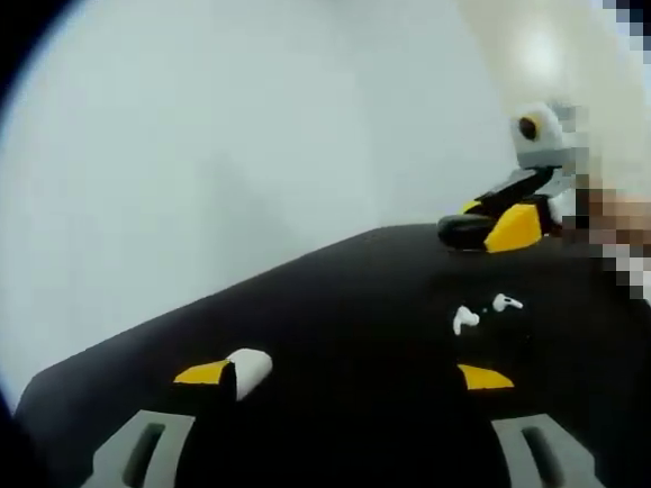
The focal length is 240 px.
Operator: Please tell me whether the surface at x=286, y=317 or the surface at x=223, y=377 is farther from the camera.
Robot: The surface at x=286, y=317.
Operator: If I'm looking through this camera, how far away is the surface at x=228, y=175? I need it in inches. No need to be exact.
Robot: About 19 inches.
Operator: The surface at x=413, y=177 — depth? I need it in inches. No need to be exact.
Robot: About 30 inches.
Operator: Depth of the surface at x=372, y=139 from the viewer? I need it in inches. No need to be exact.
Robot: About 32 inches.
Operator: I'm checking: the surface at x=399, y=298 further than 20 inches from the camera? Reply YES or NO.
Robot: NO.
Operator: What distance separates the surface at x=178, y=105 from the camera? I need it in inches. No need to be exact.
Robot: About 15 inches.
